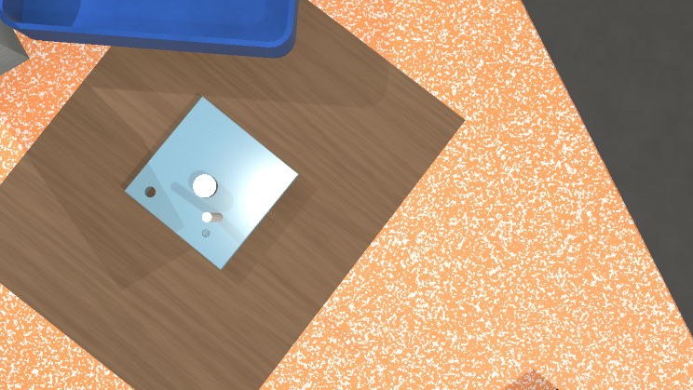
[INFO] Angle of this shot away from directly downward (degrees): 2
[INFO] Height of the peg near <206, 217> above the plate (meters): 0.060
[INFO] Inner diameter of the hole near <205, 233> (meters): 0.007
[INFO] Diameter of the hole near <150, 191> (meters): 0.010
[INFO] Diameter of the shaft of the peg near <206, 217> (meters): 0.008
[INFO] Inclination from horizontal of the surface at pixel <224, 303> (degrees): 0
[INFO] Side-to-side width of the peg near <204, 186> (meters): 0.020
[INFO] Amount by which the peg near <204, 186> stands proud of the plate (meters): 0.010
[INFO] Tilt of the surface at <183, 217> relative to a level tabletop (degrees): 0
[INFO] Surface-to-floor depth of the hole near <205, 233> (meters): 0.003
